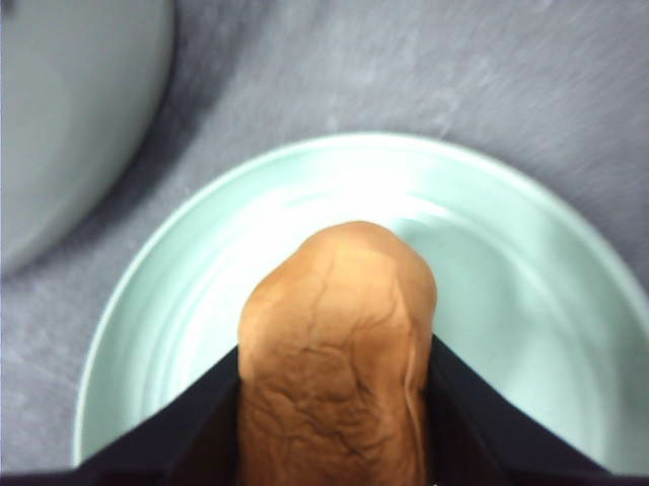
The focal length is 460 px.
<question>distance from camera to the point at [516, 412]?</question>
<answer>Depth: 8.6cm.</answer>
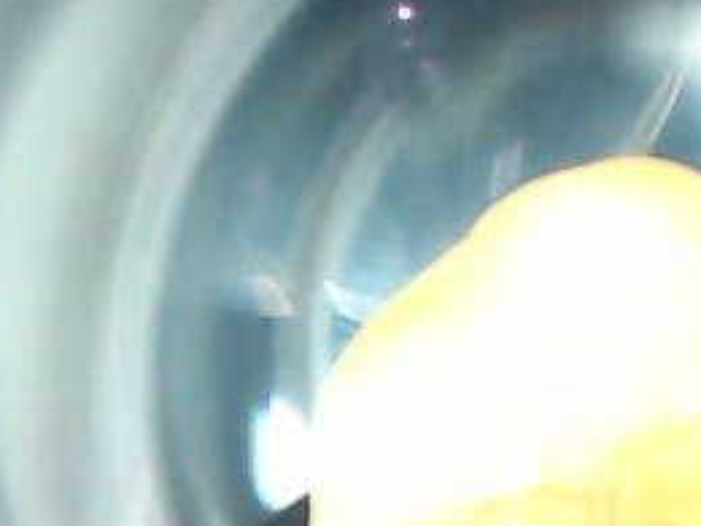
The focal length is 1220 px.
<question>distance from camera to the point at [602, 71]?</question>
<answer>Depth: 23.5cm.</answer>
